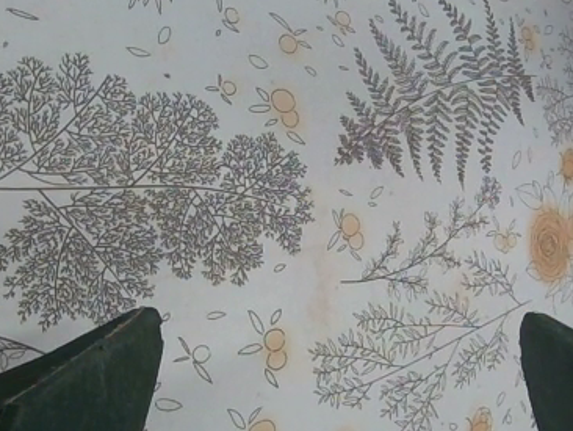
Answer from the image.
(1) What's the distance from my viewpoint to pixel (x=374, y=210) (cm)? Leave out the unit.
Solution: 27.6
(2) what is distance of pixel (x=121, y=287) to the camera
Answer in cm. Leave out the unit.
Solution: 21.1
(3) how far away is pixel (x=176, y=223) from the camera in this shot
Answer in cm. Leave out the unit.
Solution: 22.4
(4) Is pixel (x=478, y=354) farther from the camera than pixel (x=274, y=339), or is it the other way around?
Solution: pixel (x=478, y=354)
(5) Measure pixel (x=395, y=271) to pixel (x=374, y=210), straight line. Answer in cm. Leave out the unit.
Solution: 3.0
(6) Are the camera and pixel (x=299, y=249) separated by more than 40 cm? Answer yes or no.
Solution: no
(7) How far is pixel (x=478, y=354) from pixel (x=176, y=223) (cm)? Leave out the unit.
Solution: 17.6
